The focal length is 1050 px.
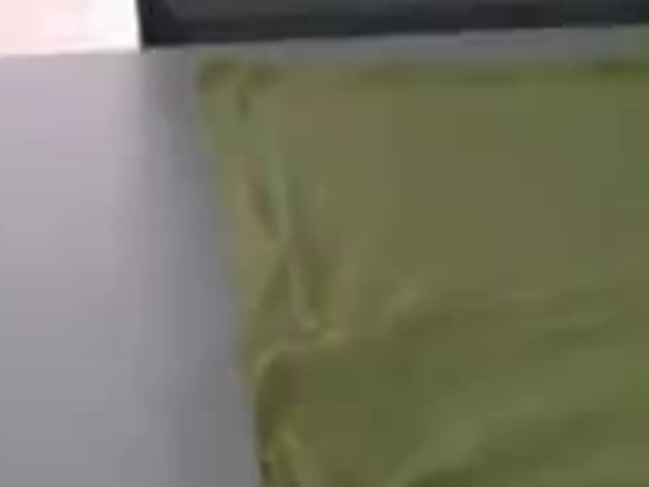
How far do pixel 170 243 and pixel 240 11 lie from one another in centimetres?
83.7

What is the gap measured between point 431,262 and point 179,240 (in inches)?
3.63

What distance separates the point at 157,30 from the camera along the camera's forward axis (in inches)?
42.41

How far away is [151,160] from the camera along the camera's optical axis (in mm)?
463

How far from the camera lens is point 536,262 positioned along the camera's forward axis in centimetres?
36.0

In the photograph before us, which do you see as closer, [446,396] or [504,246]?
[446,396]

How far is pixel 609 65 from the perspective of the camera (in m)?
0.576

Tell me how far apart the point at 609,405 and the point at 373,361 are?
6.6 centimetres

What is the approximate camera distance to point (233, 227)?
390 mm

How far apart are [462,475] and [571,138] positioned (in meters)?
0.260

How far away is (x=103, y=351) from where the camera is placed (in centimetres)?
31.2

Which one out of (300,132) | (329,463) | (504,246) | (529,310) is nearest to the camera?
(329,463)

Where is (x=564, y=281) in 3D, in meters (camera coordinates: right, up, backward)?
(0.079, -0.013, -0.347)

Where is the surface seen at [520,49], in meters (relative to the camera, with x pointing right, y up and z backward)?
(0.115, 0.114, -0.626)

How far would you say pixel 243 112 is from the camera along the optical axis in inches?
20.53

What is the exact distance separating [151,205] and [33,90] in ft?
0.622

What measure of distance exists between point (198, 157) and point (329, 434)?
222 millimetres

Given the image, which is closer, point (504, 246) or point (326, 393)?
point (326, 393)

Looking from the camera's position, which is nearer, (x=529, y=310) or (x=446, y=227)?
(x=529, y=310)

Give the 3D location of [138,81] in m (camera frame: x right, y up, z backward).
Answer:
(-0.101, 0.088, -0.576)

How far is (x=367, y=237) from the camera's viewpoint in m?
0.383

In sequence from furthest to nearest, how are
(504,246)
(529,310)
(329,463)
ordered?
(504,246) > (529,310) > (329,463)

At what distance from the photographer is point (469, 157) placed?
454 millimetres
